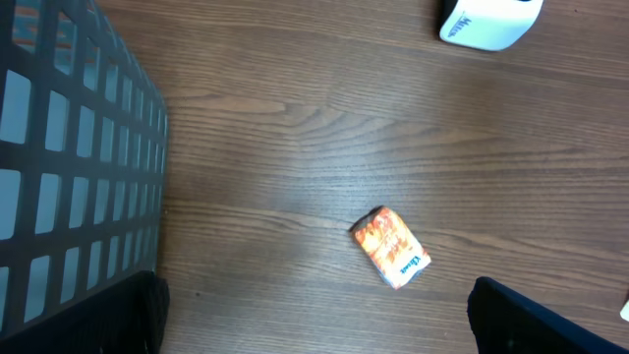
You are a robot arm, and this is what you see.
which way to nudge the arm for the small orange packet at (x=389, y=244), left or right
right
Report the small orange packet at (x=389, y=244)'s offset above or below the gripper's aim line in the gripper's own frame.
5.4 in down
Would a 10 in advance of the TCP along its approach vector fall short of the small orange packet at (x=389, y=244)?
no
